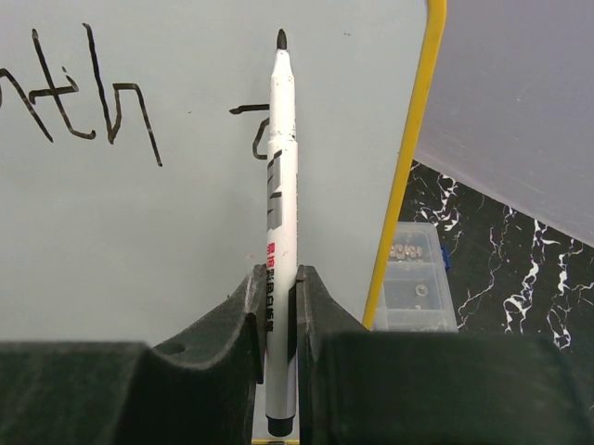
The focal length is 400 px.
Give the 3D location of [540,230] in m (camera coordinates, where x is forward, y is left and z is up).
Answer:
(0.491, -0.303, -0.010)

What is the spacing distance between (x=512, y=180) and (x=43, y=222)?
1.625ft

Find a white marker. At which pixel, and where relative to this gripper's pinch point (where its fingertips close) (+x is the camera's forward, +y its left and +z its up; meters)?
[281,167], offset (-0.013, 0.000, 0.038)

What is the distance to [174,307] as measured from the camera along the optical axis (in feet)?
0.745

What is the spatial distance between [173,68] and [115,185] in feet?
0.204

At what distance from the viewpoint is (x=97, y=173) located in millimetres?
174

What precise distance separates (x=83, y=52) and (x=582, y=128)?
1.510 ft

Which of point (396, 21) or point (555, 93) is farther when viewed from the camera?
point (555, 93)

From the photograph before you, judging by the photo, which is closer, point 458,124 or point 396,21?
point 396,21

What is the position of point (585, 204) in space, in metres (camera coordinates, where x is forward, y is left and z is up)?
(0.461, -0.338, 0.021)

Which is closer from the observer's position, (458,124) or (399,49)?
(399,49)

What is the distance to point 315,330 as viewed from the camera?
0.275 ft

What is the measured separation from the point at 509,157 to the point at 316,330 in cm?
47.7

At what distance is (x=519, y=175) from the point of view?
0.484m

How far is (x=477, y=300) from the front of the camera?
1.428 ft

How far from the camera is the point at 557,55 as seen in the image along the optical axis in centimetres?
38.0

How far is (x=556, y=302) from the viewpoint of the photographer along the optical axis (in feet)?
1.441

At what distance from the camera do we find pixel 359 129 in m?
0.158
